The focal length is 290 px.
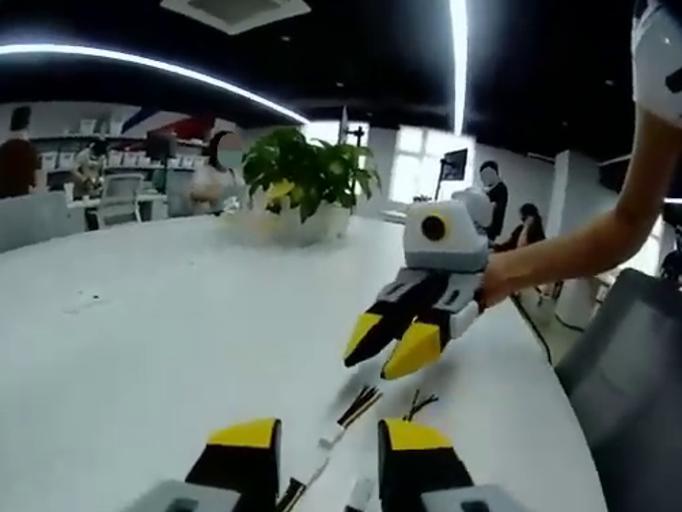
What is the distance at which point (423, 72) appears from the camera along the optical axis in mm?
3423

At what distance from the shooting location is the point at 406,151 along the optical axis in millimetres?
5524

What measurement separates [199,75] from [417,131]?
13.948 feet

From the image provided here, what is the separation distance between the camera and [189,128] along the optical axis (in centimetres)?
498.8

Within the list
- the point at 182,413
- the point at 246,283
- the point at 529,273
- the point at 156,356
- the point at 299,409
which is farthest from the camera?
the point at 246,283

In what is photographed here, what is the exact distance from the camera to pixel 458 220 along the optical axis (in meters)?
0.23

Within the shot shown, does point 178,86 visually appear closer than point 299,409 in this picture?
No

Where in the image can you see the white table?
(106, 357)

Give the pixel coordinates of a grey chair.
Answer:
[663,398]

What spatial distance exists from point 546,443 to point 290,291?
380 mm

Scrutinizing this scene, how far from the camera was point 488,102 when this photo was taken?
3.66 m

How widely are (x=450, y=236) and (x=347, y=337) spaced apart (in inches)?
6.10

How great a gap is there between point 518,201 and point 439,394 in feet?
19.32

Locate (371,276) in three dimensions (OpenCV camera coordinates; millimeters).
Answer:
(59, 39, 556)

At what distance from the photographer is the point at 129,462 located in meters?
0.10

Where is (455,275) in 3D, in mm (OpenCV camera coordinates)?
(104, 15, 245)

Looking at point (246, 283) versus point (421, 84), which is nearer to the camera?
point (246, 283)

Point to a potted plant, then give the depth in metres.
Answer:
[296,181], 0.683 metres

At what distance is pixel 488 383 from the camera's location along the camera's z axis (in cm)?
24.2

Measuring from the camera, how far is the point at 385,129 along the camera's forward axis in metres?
5.62
